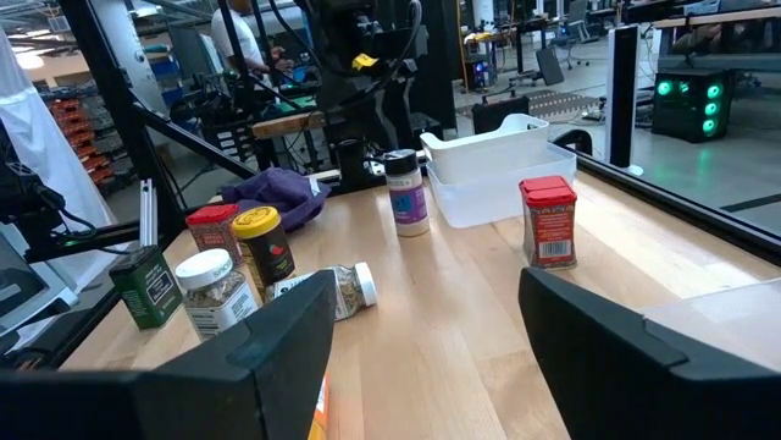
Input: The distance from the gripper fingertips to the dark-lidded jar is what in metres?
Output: 0.420 m.
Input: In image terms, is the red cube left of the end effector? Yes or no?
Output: No.
